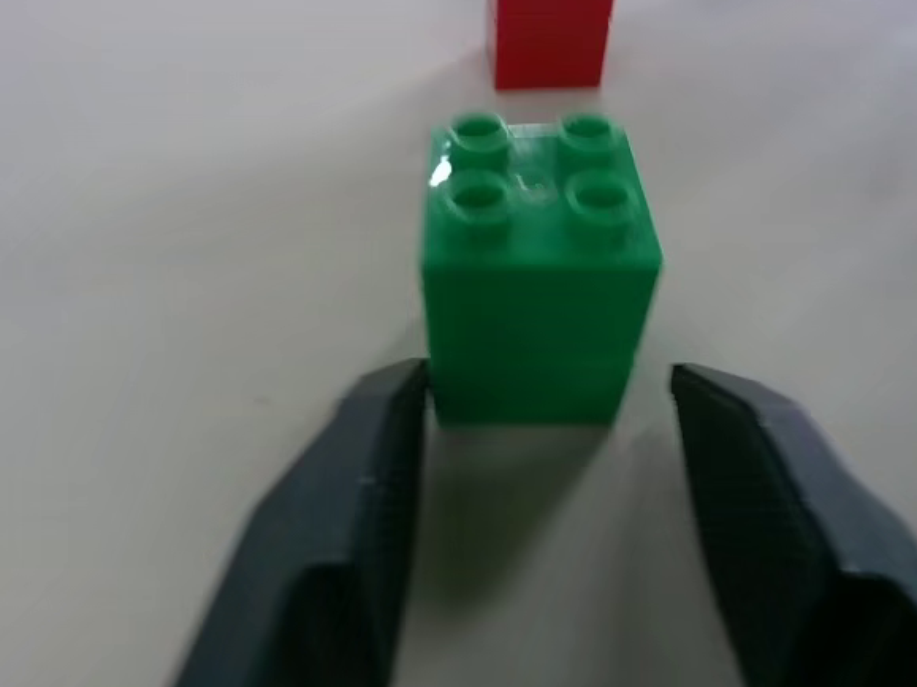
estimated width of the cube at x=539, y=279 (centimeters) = 3
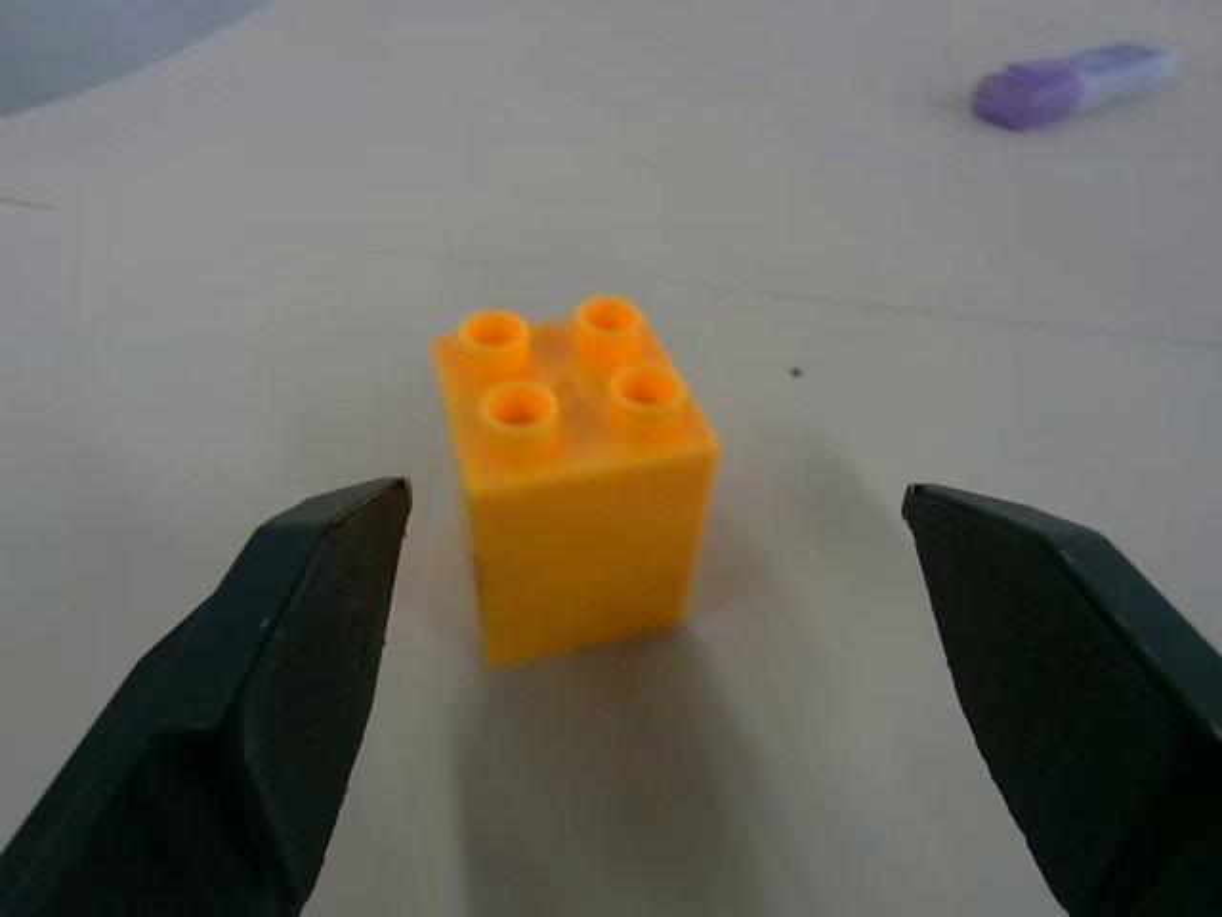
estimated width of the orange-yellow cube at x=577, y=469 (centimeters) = 3
